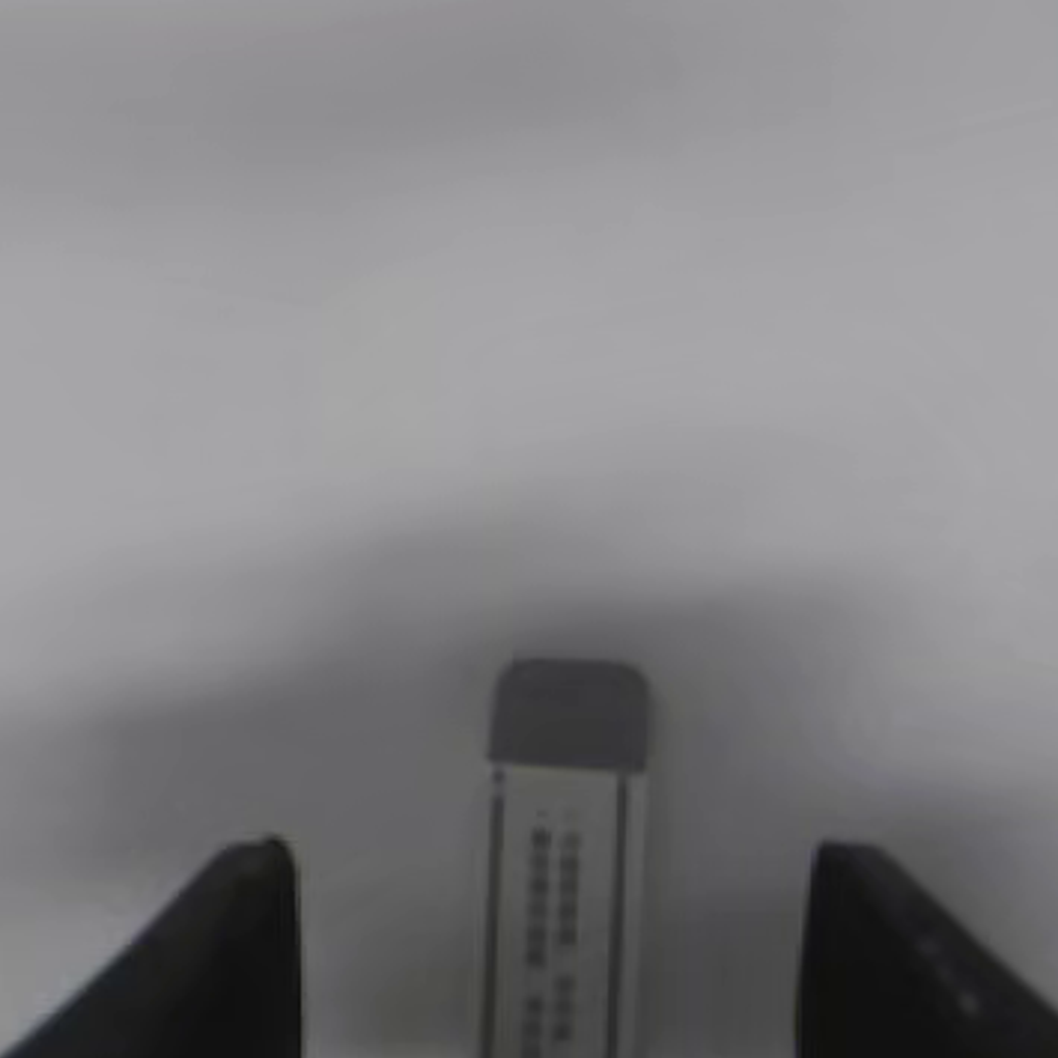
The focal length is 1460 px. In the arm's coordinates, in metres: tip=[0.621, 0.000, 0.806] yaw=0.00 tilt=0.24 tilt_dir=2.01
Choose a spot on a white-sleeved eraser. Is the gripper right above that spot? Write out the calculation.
White-sleeved eraser: pixel (564, 1011)
Where the gripper would land: (564, 902)
Offset right in the picture: about 0.000 m
Offset up in the picture: about -0.011 m
Picture right, in the arm's axes = (cos(yaw), sin(yaw)) = (cos(0.00), sin(0.00)) = (1.000, 0.000)
Picture up, in the arm's axes = (-sin(yaw), cos(yaw)) = (0.000, 1.000)
Move = offset right * picture right + offset up * picture up = 0.000 * (1.000, 0.000) + (-0.011) * (0.000, 1.000) = (0.000, -0.011) m
New position = tip + move = (0.621, 0.000) + (0.000, -0.011) = (0.621, -0.011) m
Length of the move = sqrt(0.000^2 + (-0.011)^2) = 0.011 m
Lined up (within 0.02 m)? 0.011 < 0.02, so yes
